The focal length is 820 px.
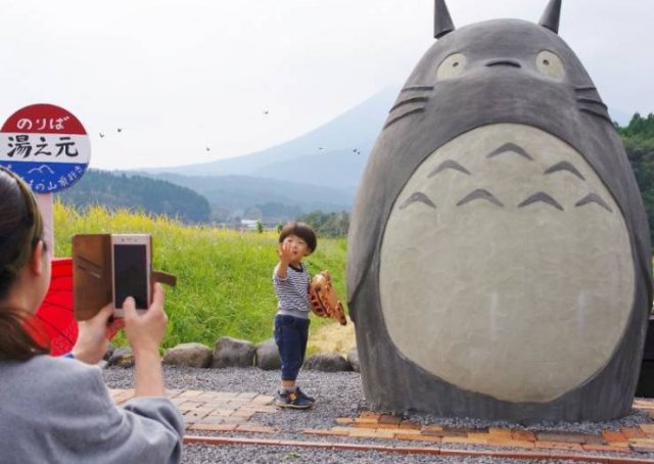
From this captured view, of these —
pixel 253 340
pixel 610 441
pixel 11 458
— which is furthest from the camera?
pixel 253 340

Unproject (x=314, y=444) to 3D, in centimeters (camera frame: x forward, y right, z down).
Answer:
(414, -6, 107)

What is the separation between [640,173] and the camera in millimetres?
21016

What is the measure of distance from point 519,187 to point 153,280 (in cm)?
321

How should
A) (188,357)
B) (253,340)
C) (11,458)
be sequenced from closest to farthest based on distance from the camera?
(11,458)
(188,357)
(253,340)

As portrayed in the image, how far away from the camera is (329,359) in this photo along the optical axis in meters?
7.34

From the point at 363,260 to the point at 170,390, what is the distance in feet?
6.90

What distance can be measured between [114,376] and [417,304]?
11.1 feet

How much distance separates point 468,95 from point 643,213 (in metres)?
1.29

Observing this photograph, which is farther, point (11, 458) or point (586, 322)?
point (586, 322)

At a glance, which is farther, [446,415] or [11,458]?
[446,415]

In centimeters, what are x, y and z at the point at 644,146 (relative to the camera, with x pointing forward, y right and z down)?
(2184, 844, -227)

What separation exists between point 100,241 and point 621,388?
3.93 meters

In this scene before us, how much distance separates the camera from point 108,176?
57.5 m

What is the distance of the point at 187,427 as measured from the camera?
4688mm

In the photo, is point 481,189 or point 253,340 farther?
point 253,340

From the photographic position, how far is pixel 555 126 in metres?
4.70

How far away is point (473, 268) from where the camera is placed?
4453 mm

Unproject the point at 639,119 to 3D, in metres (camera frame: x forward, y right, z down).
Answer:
(24.86, 9.45, -3.42)

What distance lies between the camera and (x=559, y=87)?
4.89 m

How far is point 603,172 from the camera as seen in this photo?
185 inches

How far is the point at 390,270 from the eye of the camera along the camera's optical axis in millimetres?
4727

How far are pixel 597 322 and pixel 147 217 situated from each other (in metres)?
10.2
